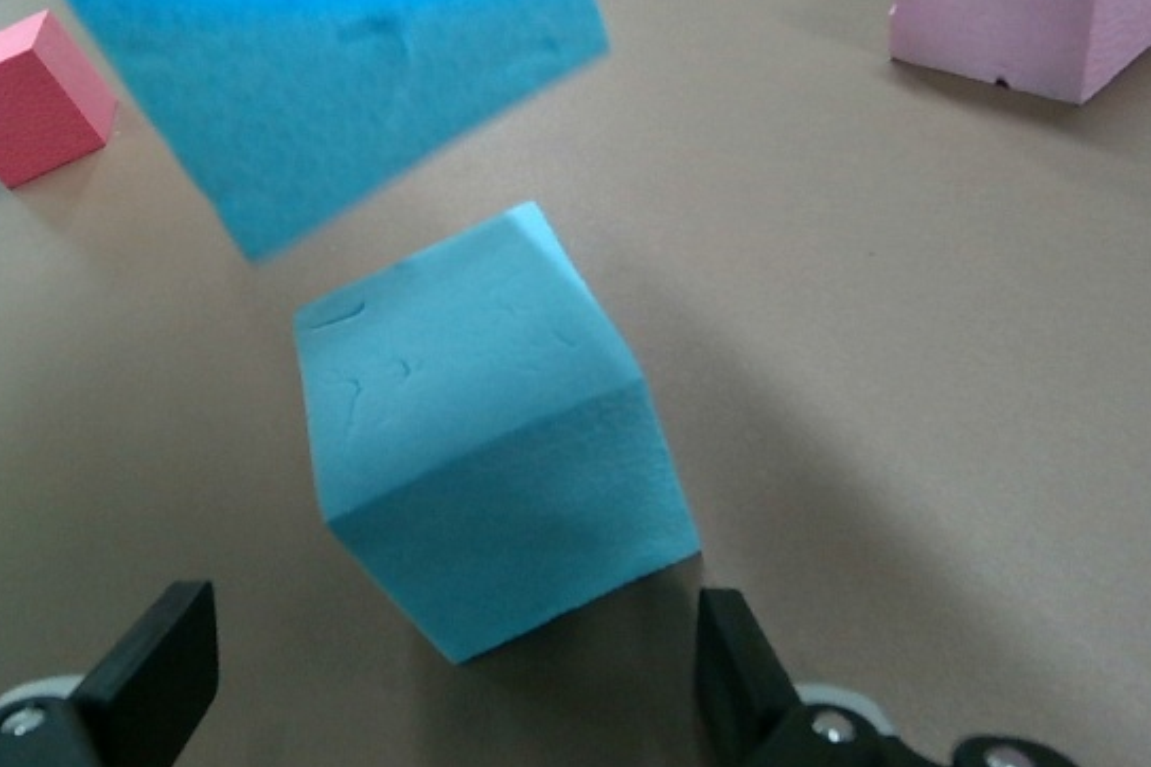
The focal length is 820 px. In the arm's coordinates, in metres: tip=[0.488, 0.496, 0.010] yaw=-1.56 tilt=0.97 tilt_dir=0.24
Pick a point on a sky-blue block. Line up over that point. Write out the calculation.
Sky-blue block: at (297, 81)
Where the gripper would land: (464, 604)
Offset right in the image ≈ 0.006 m (measured in the arm's xy plane; from this camera angle, the point appears left of the landing spot)
Offset up in the image ≈ 0.042 m
Image right, in the arm's axes = (cos(yaw), sin(yaw)) = (cos(-1.56), sin(-1.56)) = (0.011, -1.000)
Image up, in the arm's axes = (-sin(yaw), cos(yaw)) = (1.000, 0.011)
Move = offset right × image right + offset up × image up = 0.006 × (0.011, -1.000) + 0.042 × (1.000, 0.011) = (0.042, -0.006) m
Goal = tip + move = (0.488, 0.496) + (0.042, -0.006) = (0.530, 0.490) m
Length of the move = √(0.042² + (-0.006)²) = 0.042 m
Lined up already (within 0.02 m)? 0.042 ≥ 0.02, so no
